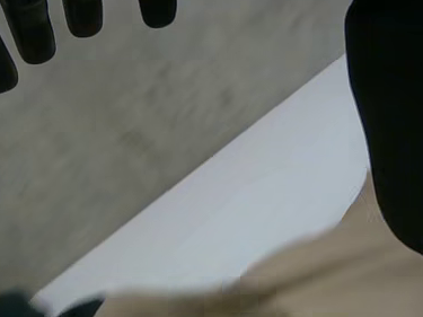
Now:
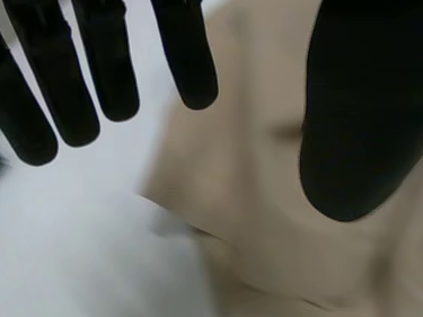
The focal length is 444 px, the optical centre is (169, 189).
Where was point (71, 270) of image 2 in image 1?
out of view
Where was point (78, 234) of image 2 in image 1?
out of view
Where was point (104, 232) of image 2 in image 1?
out of view
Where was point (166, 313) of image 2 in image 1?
out of view
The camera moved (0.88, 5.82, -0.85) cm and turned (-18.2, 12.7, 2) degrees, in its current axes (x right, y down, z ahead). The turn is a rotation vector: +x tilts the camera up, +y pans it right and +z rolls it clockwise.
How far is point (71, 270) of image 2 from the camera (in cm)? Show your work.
Match in image 1: out of view, so can't triangulate
Depth ≈ 31.5 cm
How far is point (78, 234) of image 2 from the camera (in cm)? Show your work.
Match in image 1: out of view, so can't triangulate
Depth ≈ 33.7 cm
